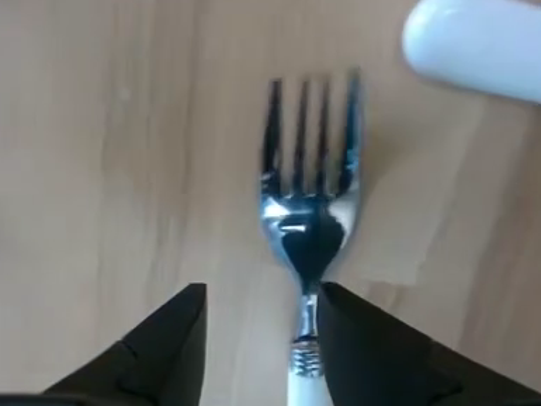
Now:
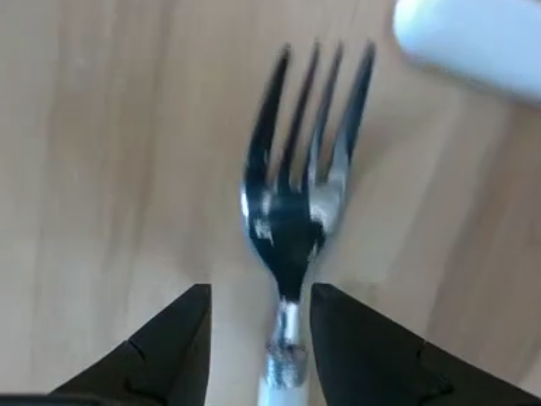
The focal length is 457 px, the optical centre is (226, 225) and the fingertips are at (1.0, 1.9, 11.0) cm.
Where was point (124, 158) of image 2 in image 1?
[164, 172]
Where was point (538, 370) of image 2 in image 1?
out of view
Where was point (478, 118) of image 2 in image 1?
[500, 124]
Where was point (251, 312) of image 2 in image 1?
[281, 308]
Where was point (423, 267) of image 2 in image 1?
[453, 270]
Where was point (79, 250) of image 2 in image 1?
[130, 253]
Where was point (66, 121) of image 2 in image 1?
[114, 144]
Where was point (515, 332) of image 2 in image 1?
out of view
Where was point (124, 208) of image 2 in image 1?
[167, 214]
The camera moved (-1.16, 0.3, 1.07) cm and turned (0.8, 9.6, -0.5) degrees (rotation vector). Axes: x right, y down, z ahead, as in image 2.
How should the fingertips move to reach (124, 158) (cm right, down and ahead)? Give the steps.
Match in image 1: (164, 172)
Lens distortion: small
With the camera's turn undone = (164, 172) rotated by (-0.8, -9.6, 0.5) degrees = (84, 176)
Shift in x = 84 - 124 = -40 px
Pixels from centre = 84 - 226 = -142 px
Depth = (focal length × move right - pixels from centre × move ahead) / shift = (457 × (-1.16) - (-142) × 1.07) / (-40) = (-530.12 - (-151.94)) / (-40) = -378.18 / (-40) = 9.5 cm
Right of the camera = (x - centre x) × depth / focal length = (124 - 226) × 9.5 / 457 = -2.1 cm
Down from the camera = (y - centre y) × depth / focal length = (158 - 225) × 9.5 / 457 = -1.4 cm
Offset = (right, down, depth) - fingertips = (-2.1, -1.4, 9.5) - (1.0, 1.9, 11.0) = (-3.1, -3.3, -1.5) cm
If I closed now, would that point be between the fingertips? no
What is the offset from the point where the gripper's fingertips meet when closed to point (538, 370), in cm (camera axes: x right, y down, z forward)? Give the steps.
Match in image 1: out of view, so can't triangulate
Estimated depth ≈ 13.2 cm
Right of the camera ≈ 9.2 cm
Down from the camera ≈ 4.2 cm
Offset = (right, down, depth) - fingertips = (9.2, 4.2, 13.2) - (1.0, 1.9, 11.0) = (8.2, 2.3, 2.2) cm
If I closed now, would that point be between the fingertips? no
